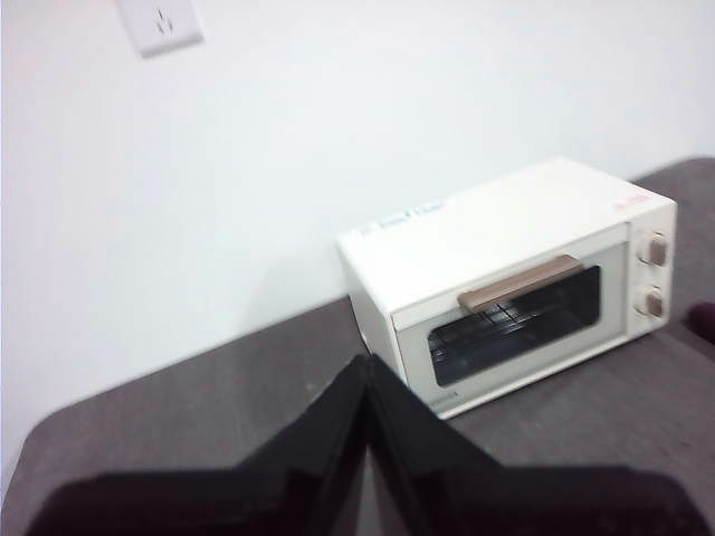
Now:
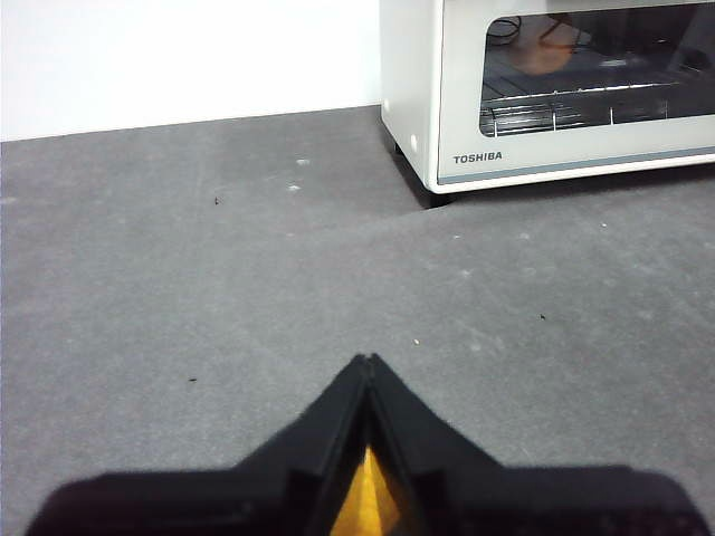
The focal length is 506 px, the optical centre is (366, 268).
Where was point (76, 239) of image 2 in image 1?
hidden
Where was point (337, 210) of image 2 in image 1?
hidden
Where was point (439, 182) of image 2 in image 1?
hidden
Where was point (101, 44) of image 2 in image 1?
[129, 319]
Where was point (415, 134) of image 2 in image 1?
hidden
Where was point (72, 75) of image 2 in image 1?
[110, 346]
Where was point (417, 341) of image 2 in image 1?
out of view
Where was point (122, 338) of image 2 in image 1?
out of view
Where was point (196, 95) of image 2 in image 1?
[208, 330]
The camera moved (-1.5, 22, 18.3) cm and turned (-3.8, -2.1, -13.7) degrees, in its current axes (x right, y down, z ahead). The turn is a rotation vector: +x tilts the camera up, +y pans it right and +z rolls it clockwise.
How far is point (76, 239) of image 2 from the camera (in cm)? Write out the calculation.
Same point in image 1: hidden, so can't triangulate
Depth ≈ 43.8 cm
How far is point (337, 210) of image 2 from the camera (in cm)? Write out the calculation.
Same point in image 1: hidden, so can't triangulate
Depth ≈ 46.5 cm
